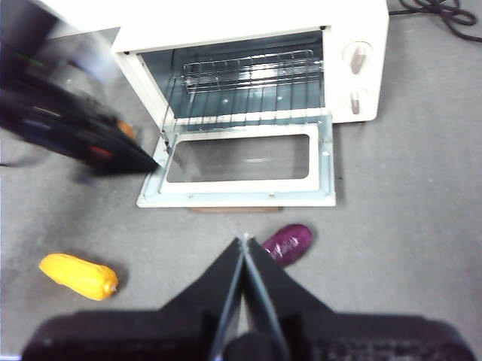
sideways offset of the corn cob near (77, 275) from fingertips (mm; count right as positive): -227
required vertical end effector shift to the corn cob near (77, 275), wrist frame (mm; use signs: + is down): 215
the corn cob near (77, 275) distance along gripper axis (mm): 267
